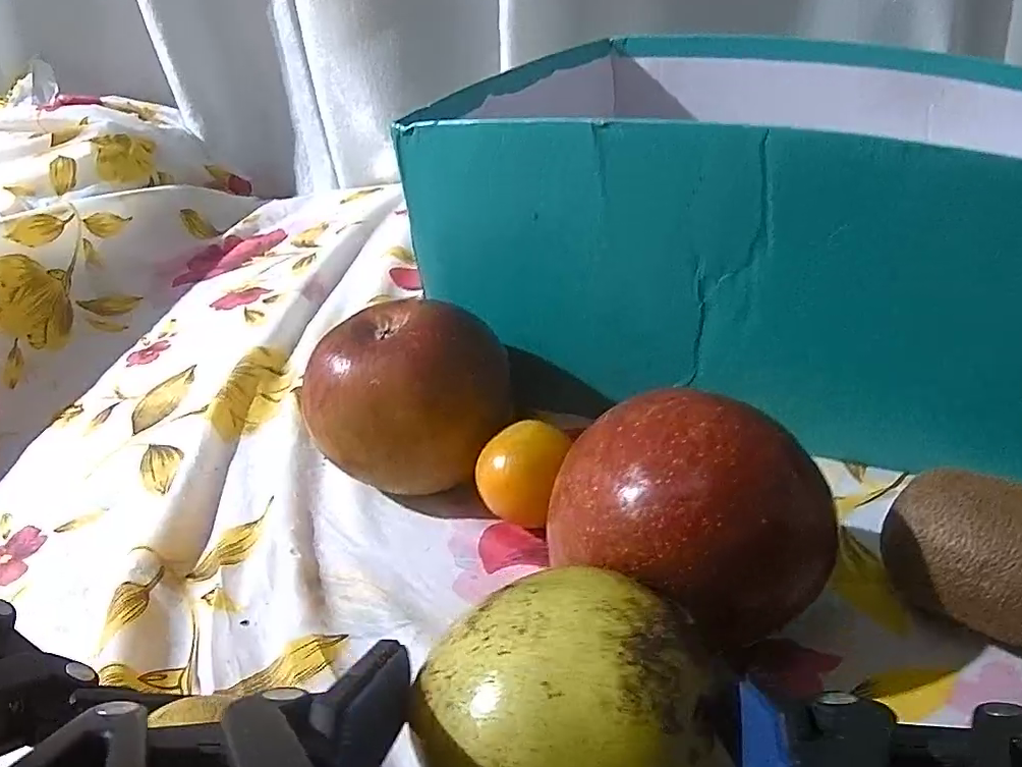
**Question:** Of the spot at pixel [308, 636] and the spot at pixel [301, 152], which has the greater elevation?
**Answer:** The spot at pixel [301, 152].

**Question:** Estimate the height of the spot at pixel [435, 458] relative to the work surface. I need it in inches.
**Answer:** 0.9 inches.

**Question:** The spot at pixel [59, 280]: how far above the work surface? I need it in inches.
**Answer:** 1.6 inches.

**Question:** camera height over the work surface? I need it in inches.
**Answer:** 6.1 inches.

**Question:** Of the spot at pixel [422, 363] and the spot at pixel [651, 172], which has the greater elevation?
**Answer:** The spot at pixel [651, 172].

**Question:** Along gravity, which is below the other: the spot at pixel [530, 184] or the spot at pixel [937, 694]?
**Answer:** The spot at pixel [937, 694].

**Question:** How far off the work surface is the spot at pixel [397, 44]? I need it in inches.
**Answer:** 4.2 inches.

